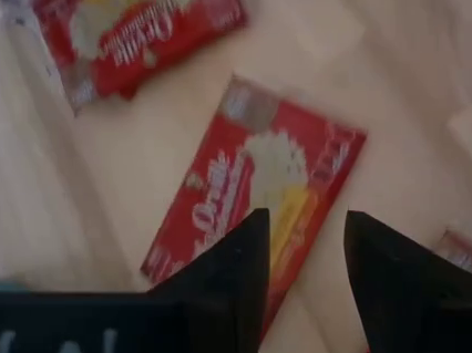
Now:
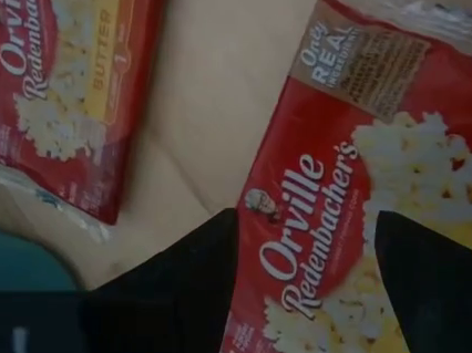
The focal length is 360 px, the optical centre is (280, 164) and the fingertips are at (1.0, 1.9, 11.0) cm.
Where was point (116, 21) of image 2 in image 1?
[299, 214]
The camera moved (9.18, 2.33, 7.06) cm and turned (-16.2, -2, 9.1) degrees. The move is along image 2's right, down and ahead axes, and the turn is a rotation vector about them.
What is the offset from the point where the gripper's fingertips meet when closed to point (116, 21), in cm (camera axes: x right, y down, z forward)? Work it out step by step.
Match in image 1: (299, 214)
Lens distortion: small
Without the rotation = (299, 214) rotated by (16.2, 2, -9.1) degrees = (311, 107)
Disparity in x = 311 − 116 = 195 px
Pixels from centre = 311 − 280 = 31 px
Depth = (focal length × move right − pixels from centre × move ahead) / disparity = (360 × 9.18 − 31 × 7.06) / 195 = (3304.8 − 218.86) / 195 = 3085.94 / 195 = 15.8 cm
Right of the camera ≈ -7.3 cm
Down from the camera ≈ -6.4 cm
From the fingertips = (right, down, depth) − fingertips = (-7.3, -6.4, 15.8) − (1.0, 1.9, 11.0) = (-8.3, -8.3, 4.8) cm
Between the fingers? no
